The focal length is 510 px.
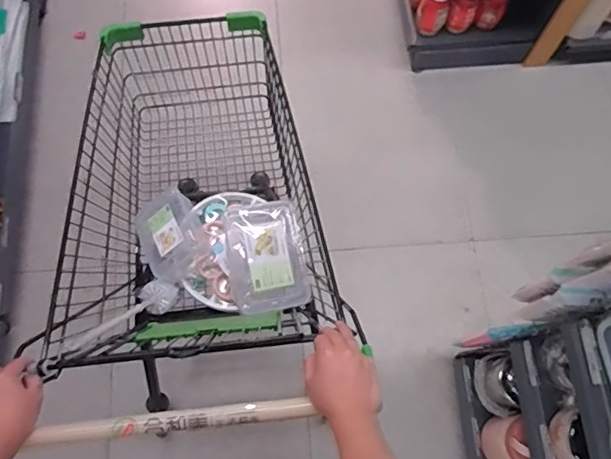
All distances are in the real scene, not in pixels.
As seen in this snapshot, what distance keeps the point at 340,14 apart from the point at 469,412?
64.63 inches

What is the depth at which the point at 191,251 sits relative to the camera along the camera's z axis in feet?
3.851

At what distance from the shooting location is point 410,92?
2073mm

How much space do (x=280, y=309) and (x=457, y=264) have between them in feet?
2.699

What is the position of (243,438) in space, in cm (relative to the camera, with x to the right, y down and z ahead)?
(-18.6, 62.8, 151.1)

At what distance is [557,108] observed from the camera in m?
1.909

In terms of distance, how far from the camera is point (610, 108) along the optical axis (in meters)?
1.830

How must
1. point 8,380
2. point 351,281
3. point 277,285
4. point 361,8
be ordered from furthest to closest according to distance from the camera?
1. point 361,8
2. point 351,281
3. point 277,285
4. point 8,380

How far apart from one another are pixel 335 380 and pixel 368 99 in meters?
1.632

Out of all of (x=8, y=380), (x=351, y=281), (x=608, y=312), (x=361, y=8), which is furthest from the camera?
(x=361, y=8)

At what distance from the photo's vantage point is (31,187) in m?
1.863

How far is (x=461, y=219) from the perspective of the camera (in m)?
1.830

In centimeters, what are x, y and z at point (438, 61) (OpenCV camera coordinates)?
(51.1, -64.4, 203.6)

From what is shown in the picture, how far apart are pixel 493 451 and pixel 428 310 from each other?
1.557 ft

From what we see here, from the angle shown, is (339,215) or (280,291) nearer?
(280,291)

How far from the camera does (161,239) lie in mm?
1175

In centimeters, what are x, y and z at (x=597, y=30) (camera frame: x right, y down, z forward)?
(105.5, -71.5, 193.4)

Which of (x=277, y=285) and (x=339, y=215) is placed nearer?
(x=277, y=285)

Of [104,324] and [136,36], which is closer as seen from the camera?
[104,324]

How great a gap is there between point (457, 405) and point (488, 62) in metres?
1.297

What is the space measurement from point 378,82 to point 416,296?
2.981ft

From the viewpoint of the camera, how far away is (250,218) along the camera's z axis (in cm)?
117.8

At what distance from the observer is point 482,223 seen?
180.9 centimetres
